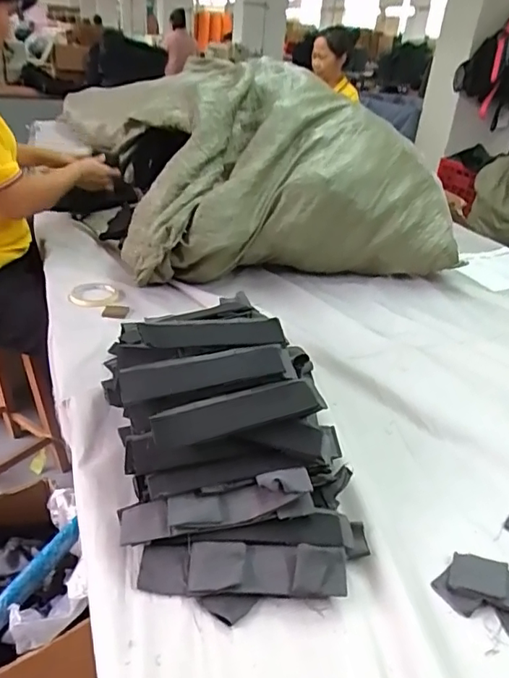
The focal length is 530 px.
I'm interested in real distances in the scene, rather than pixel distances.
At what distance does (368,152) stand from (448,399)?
1.856 feet

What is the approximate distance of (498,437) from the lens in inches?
29.43

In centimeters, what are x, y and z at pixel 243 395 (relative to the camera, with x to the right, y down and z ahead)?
(-1.2, 6.3, 58.5)

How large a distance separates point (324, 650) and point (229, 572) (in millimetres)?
107

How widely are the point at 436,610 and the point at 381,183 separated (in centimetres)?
84.0

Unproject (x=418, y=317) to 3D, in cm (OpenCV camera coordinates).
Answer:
(32.6, -4.2, 105.1)

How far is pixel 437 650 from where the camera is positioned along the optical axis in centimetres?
48.1

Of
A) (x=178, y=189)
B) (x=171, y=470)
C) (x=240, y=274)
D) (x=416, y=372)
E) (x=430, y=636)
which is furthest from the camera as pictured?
(x=240, y=274)

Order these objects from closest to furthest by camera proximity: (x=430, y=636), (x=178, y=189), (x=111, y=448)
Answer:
(x=430, y=636) → (x=111, y=448) → (x=178, y=189)

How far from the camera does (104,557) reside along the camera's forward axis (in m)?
0.543

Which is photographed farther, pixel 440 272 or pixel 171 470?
pixel 440 272

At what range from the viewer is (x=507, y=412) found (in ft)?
2.614

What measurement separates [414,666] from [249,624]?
15.0 centimetres

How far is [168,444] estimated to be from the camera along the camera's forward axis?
0.546 metres

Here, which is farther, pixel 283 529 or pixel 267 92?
pixel 267 92

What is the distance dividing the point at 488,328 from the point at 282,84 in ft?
2.345

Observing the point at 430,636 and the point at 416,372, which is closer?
the point at 430,636

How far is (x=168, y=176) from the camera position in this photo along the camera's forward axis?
1026 millimetres

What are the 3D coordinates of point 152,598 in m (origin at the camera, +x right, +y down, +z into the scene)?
(-0.097, 0.246, 0.500)

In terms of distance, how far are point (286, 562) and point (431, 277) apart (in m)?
0.870

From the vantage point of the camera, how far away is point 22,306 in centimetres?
114.5

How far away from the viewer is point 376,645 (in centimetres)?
47.4

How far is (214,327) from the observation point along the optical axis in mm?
645
